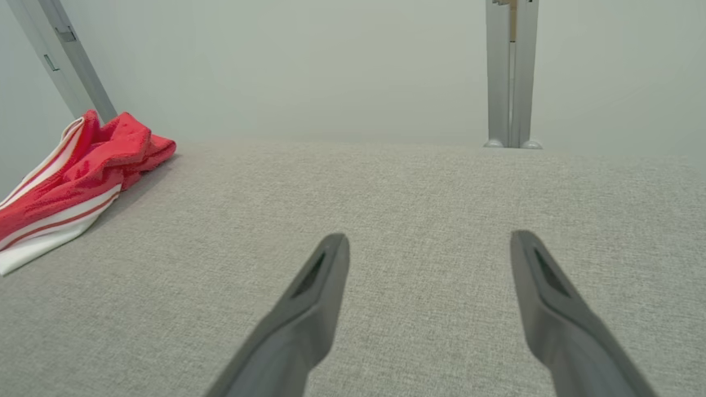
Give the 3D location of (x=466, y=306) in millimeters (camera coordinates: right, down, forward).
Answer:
(69, 65, 235)

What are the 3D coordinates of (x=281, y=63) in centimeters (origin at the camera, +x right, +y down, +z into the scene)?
(-13.8, -26.7, 82.9)

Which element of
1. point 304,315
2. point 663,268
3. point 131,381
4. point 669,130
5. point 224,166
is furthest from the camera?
point 669,130

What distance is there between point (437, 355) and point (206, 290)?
17.5 cm

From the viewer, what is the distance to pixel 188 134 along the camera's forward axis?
1056 millimetres

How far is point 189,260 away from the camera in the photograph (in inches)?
13.28

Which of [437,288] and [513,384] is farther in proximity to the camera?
[437,288]

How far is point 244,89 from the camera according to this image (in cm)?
90.5

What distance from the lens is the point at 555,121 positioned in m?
0.648

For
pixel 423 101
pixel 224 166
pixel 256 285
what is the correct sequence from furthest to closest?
1. pixel 423 101
2. pixel 224 166
3. pixel 256 285

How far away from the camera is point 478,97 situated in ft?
2.250

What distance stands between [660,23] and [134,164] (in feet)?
2.309

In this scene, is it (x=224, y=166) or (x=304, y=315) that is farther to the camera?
(x=224, y=166)

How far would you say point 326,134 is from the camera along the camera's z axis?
2.860ft

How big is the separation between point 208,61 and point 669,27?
844 mm

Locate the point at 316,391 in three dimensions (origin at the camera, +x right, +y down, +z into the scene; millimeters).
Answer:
(-19, 103, 215)

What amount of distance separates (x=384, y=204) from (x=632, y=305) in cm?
20.2

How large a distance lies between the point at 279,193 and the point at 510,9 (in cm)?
46.3

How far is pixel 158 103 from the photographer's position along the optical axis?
3.427ft

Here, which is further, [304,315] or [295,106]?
[295,106]

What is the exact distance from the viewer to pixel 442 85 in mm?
704

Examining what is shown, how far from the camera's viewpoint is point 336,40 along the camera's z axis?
0.749 metres

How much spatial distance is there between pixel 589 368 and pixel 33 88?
1.154 metres
